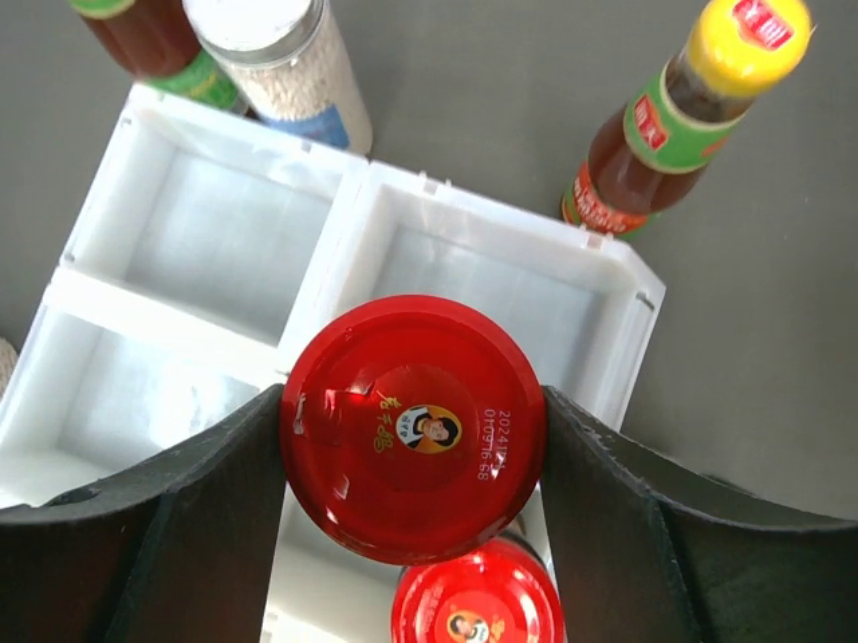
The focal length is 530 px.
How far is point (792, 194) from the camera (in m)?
0.34
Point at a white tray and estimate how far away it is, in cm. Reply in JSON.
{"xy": [567, 288], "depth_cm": 34.1}
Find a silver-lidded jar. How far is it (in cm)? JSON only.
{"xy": [278, 47], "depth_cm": 21.5}
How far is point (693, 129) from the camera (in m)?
0.19
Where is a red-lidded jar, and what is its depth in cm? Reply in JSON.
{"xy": [412, 414], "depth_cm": 12.6}
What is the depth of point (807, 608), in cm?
4.9
